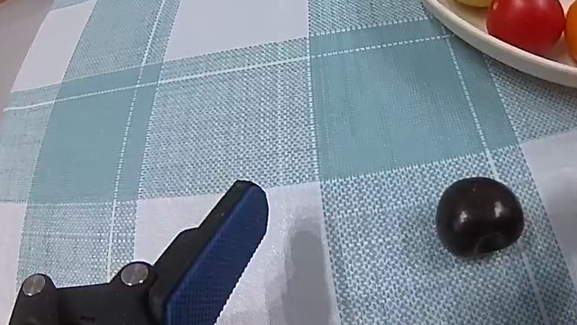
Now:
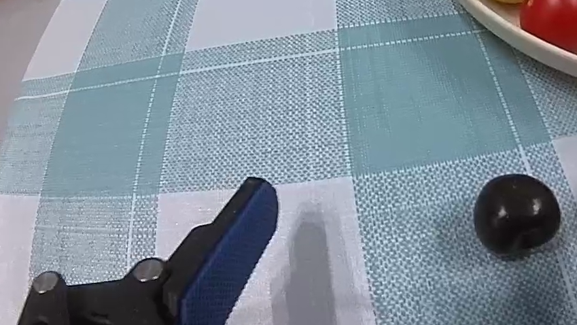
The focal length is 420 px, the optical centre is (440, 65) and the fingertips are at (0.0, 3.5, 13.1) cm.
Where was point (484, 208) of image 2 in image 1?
[445, 212]
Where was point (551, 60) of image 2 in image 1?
[518, 63]
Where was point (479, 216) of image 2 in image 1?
[441, 220]
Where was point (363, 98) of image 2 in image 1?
[332, 104]
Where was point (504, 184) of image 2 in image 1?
[465, 188]
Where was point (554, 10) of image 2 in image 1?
[520, 13]
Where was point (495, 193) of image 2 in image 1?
[457, 197]
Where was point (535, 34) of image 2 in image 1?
[500, 37]
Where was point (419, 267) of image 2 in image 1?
[384, 270]
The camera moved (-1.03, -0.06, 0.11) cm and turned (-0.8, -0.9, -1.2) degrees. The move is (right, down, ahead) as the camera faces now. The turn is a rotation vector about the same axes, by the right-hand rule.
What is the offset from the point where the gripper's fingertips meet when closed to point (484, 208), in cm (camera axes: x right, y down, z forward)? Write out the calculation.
Same point in image 1: (445, 212)
Lens distortion: small
Corrected for the turn = (445, 212) rotated by (0.8, 0.9, 1.2) degrees = (449, 206)
Parallax in x = 449 - 484 = -35 px
Pixels from centre = 449 - 440 = 9 px
Depth = (focal length × move right - pixels from centre × move ahead) / parallax = (420 × (-1.03) - 9 × 0.11) / (-35) = (-432.6 - 0.99) / (-35) = -433.59 / (-35) = 12.4 cm
Right of the camera ≈ 1.4 cm
Down from the camera ≈ 4.4 cm
From the fingertips = (right, down, depth) - fingertips = (1.4, 4.4, 12.4) - (0.0, 3.5, 13.1) = (1.4, 0.9, -0.7) cm
Between the fingers? yes
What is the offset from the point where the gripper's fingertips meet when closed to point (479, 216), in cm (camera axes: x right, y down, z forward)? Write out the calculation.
Same point in image 1: (441, 220)
Lens distortion: small
Corrected for the turn = (441, 220) rotated by (0.8, 0.9, 1.2) degrees = (444, 213)
Parallax in x = 444 - 479 = -35 px
Pixels from centre = 444 - 440 = 4 px
Depth = (focal length × move right - pixels from centre × move ahead) / parallax = (420 × (-1.03) - 4 × 0.11) / (-35) = (-432.6 - 0.44) / (-35) = -433.04 / (-35) = 12.4 cm
Right of the camera ≈ 1.2 cm
Down from the camera ≈ 4.7 cm
From the fingertips = (right, down, depth) - fingertips = (1.2, 4.7, 12.4) - (0.0, 3.5, 13.1) = (1.2, 1.2, -0.7) cm
Between the fingers? yes
